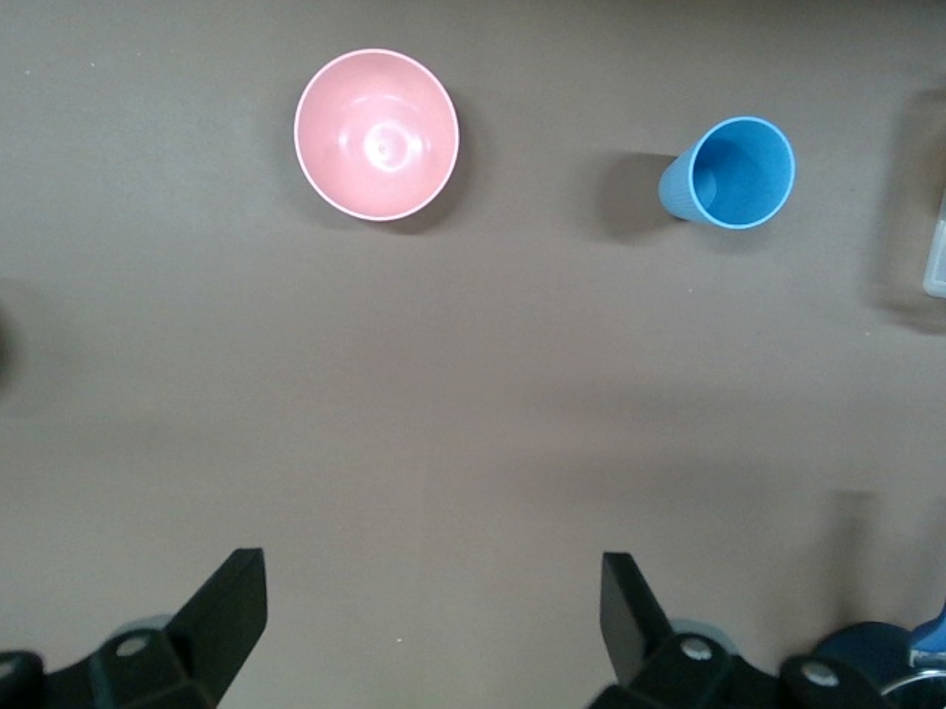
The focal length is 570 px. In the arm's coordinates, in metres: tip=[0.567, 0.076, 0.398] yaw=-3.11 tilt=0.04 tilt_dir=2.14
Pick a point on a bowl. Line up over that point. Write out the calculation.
Bowl: pixel (376, 117)
Where the gripper would land: (453, 356)
Gap right in the image ~ -0.064 m
Gap up in the image ~ 0.218 m
Image right, in the arm's axes = (cos(yaw), sin(yaw)) = (cos(-3.11), sin(-3.11)) = (-1.000, -0.032)
Image up, in the arm's axes = (-sin(yaw), cos(yaw)) = (0.032, -1.000)
Move = gap right * image right + gap up * image up = -0.064 * (-1.000, -0.032) + 0.218 * (0.032, -1.000) = (0.071, -0.216) m
New position = tip + move = (0.567, 0.076) + (0.071, -0.216) = (0.638, -0.140) m
Distance to move = sqrt(0.071**2 + (-0.216)**2) = 0.227 m
Lined up already (within 0.02 m)? 0.227 >= 0.02, so no
